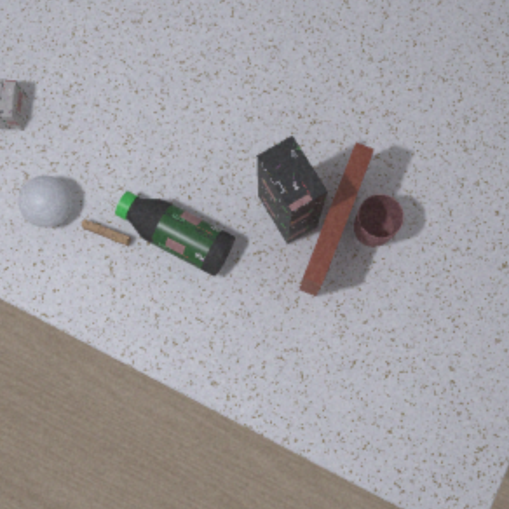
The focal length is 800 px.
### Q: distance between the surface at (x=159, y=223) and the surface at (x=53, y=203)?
115 millimeters

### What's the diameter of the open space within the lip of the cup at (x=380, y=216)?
45 millimeters

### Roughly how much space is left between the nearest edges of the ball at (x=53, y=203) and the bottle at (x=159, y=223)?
49 millimeters

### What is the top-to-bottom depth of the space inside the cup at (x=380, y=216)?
55 millimeters

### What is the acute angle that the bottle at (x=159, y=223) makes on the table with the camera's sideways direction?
28°

